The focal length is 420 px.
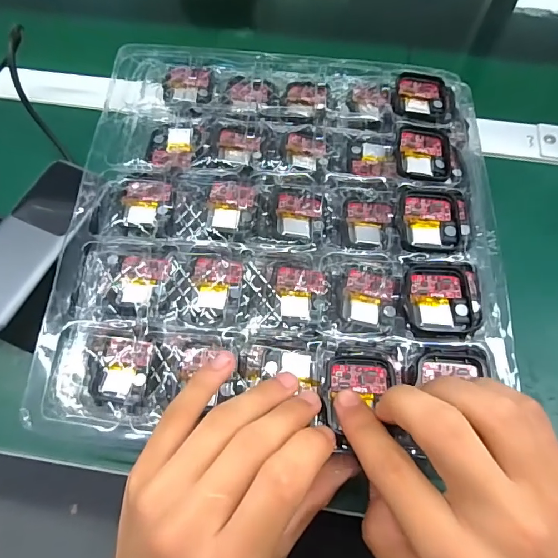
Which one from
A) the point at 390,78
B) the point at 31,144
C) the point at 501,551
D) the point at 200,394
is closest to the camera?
the point at 501,551

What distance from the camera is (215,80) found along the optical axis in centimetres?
33.6

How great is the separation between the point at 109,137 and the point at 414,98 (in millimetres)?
226

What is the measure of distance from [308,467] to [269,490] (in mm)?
20

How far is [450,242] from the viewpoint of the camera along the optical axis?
268mm

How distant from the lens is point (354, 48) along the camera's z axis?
100.3cm

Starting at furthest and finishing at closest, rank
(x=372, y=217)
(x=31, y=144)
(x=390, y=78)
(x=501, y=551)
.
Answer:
1. (x=31, y=144)
2. (x=390, y=78)
3. (x=372, y=217)
4. (x=501, y=551)

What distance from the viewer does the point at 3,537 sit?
101.9cm

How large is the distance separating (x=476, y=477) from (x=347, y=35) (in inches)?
42.66

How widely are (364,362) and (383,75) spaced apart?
0.740 ft

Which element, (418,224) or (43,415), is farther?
(418,224)

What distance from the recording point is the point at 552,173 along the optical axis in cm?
37.6

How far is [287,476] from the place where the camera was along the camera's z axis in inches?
6.57

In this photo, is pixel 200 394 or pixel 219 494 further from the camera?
pixel 200 394

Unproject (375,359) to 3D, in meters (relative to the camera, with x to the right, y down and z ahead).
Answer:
(0.054, 0.045, 0.235)

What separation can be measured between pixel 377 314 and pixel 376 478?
0.099 meters

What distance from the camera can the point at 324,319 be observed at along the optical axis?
0.822ft

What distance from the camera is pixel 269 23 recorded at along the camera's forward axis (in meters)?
1.105

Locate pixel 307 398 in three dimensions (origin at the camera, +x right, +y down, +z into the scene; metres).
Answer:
(0.015, 0.063, 0.221)

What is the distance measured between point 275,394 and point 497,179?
298 millimetres

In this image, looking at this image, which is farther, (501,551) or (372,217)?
(372,217)

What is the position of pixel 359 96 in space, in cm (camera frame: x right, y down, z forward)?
(6.4, -14.5, 33.6)

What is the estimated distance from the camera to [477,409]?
0.569 feet
